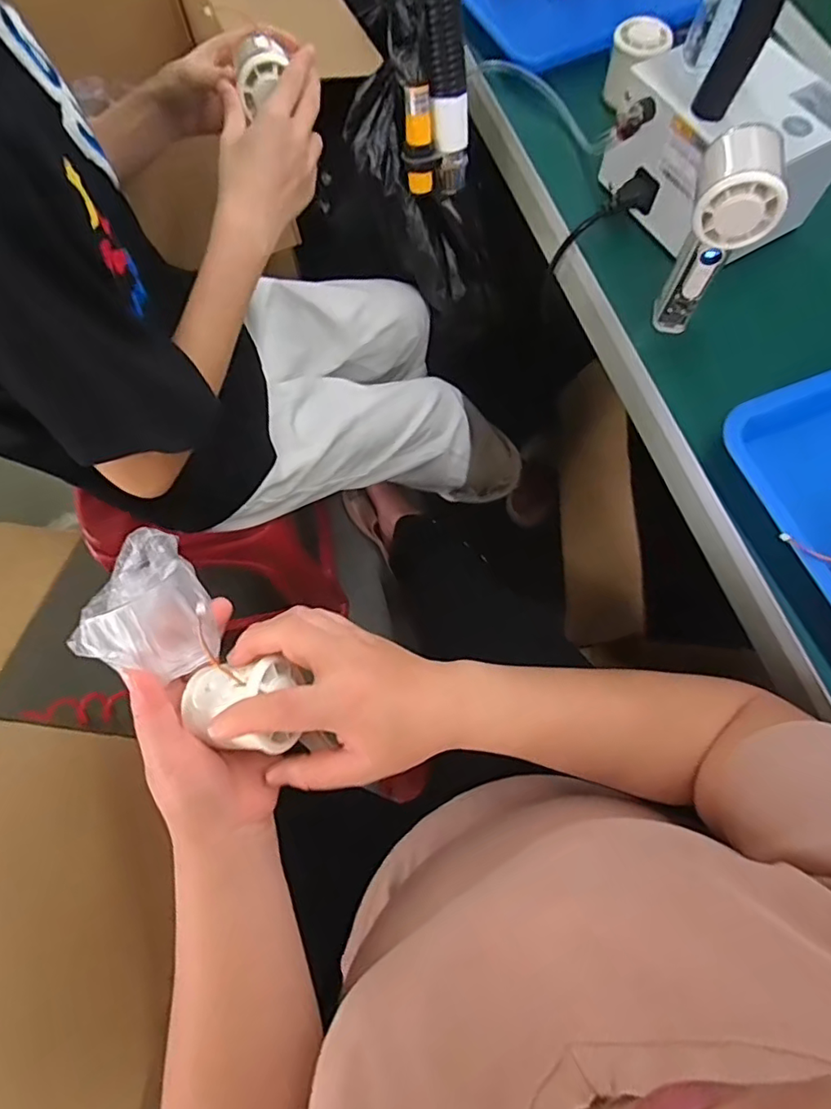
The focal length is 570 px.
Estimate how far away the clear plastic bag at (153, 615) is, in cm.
34.1
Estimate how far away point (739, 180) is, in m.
0.391
